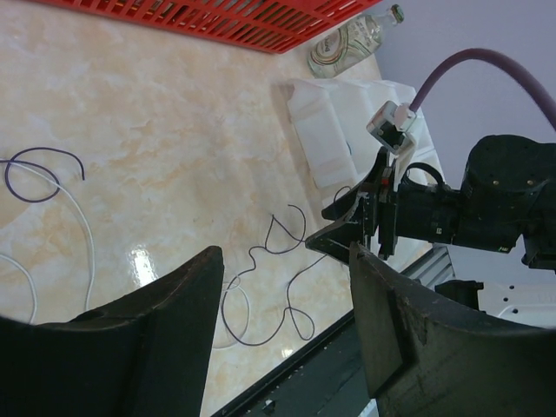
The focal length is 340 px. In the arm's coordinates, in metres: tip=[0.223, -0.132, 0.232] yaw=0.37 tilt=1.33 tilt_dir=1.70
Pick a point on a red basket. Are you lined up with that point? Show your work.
Red basket: at (263, 25)
Going straight down, the gripper lands at: (114, 293)
Gap right in the image ≈ 0.101 m
Gap up in the image ≈ 0.338 m
Image right, in the arm's axes = (cos(yaw), sin(yaw)) = (cos(0.37), sin(0.37)) = (0.932, 0.362)
Image up, in the arm's axes = (-sin(yaw), cos(yaw)) = (-0.362, 0.932)
Move = gap right × image right + gap up × image up = 0.101 × (0.932, 0.362) + 0.338 × (-0.362, 0.932) = (-0.028, 0.352) m
New position = tip + move = (0.223, -0.132) + (-0.028, 0.352) = (0.195, 0.220) m
Distance to move = √((-0.028)² + 0.352²) = 0.353 m
Lined up (within 0.02 m)? 0.353 ≥ 0.02, so no
